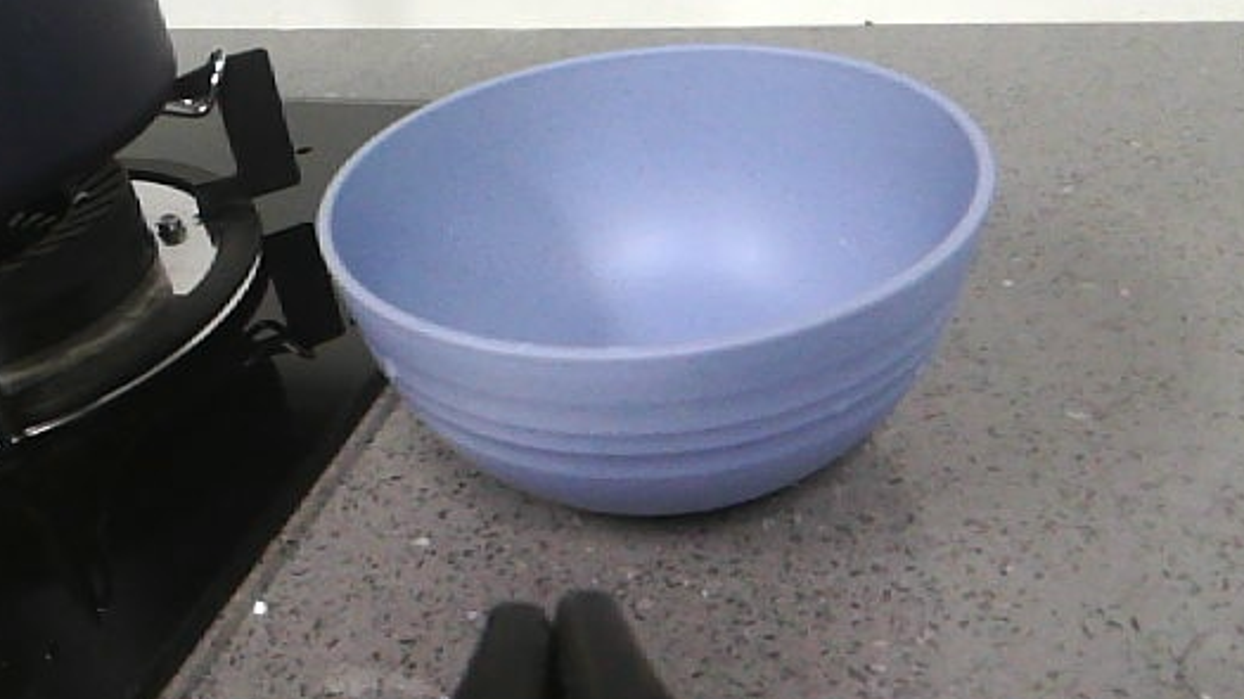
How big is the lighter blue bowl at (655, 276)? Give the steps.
True size ~ 11.6 cm
Edge pixels: (355, 317), (971, 244)
Apparent size = sqrt((971 - 355)**2 + (317 - 244)**2) = 620 px
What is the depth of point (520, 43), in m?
0.547
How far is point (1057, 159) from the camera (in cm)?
39.4
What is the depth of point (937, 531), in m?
0.259
